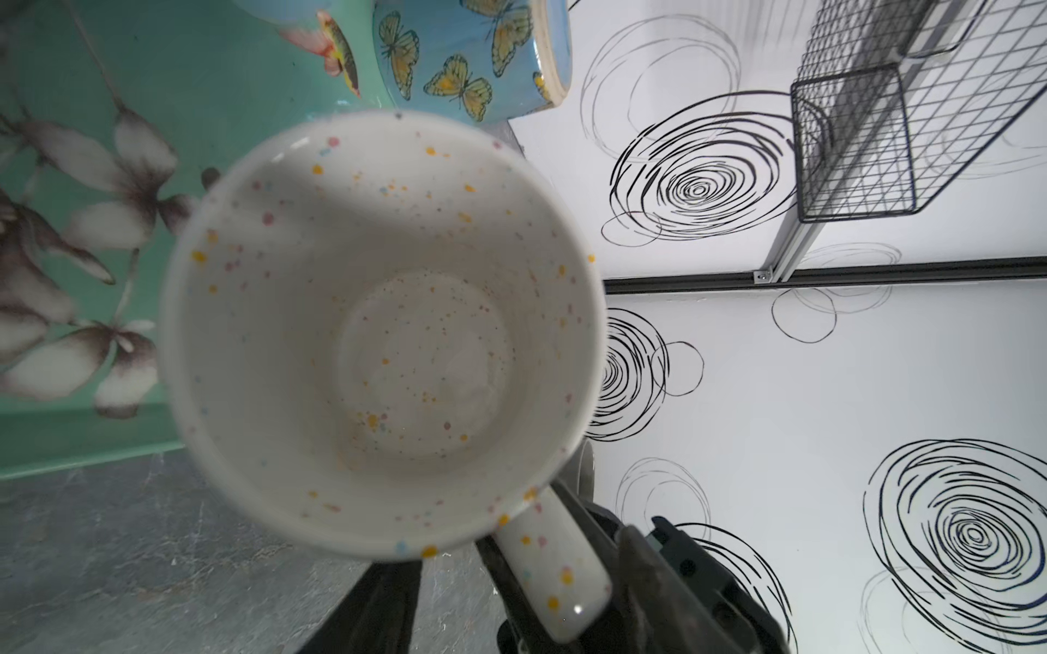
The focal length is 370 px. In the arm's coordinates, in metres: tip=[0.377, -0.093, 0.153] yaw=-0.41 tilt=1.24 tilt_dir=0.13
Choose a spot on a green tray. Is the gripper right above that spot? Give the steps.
Green tray: pixel (186, 91)
Spot straight below the gripper: (516, 544)
Offset right in the picture: about -0.006 m
Offset up in the picture: about 0.144 m
Picture right, in the arm's axes = (cos(yaw), sin(yaw)) = (cos(-0.41), sin(-0.41)) = (0.917, -0.399)
Picture up, in the arm's axes = (-sin(yaw), cos(yaw)) = (0.399, 0.917)
Move = offset right * picture right + offset up * picture up = -0.006 * (0.917, -0.399) + 0.144 * (0.399, 0.917) = (0.052, 0.134) m
New position = tip + move = (0.377, -0.093) + (0.052, 0.134) = (0.429, 0.041) m
Length of the move = sqrt(0.052^2 + 0.134^2) = 0.144 m
Lined up (within 0.02 m)? 0.144 >= 0.02, so no
